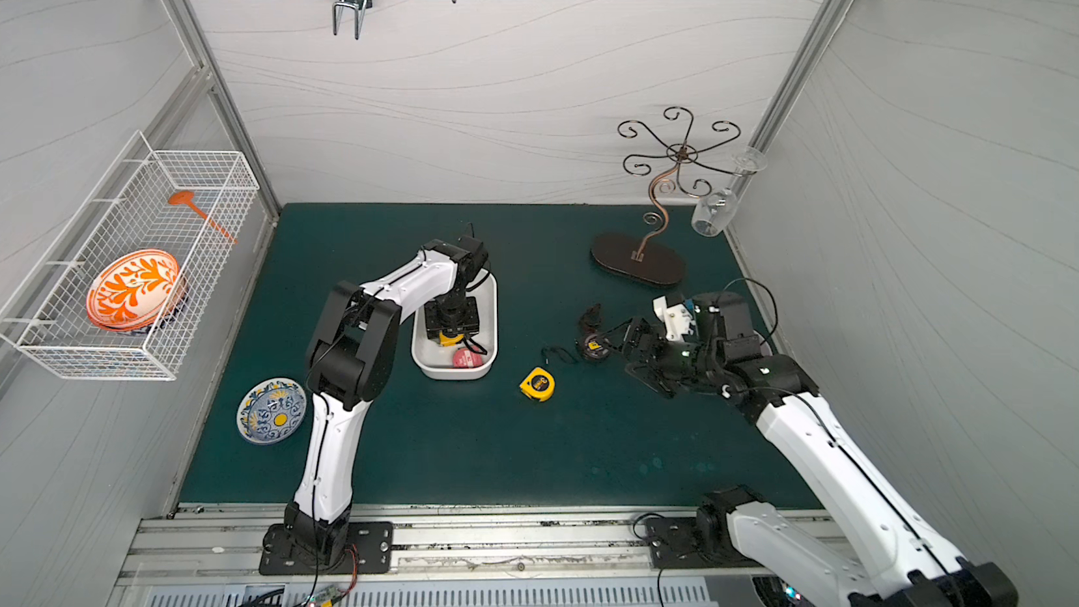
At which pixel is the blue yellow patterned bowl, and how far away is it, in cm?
(275, 407), 88.4 cm
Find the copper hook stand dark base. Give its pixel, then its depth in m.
(648, 256), 1.110 m
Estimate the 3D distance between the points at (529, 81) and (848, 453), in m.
0.810
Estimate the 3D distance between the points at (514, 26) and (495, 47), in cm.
5.3
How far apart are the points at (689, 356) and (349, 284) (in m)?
0.469
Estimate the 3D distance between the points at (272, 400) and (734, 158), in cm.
94.8
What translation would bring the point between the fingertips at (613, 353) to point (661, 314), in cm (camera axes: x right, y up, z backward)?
6.7, 6.8, 3.1
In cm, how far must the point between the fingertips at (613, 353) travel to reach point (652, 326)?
10.6
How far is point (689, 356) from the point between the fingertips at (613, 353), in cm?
14.7
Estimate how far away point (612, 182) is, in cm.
120.2
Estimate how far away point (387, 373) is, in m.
0.597
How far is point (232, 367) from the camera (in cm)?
94.6
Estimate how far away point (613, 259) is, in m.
1.105
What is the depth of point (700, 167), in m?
0.869
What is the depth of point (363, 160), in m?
1.134
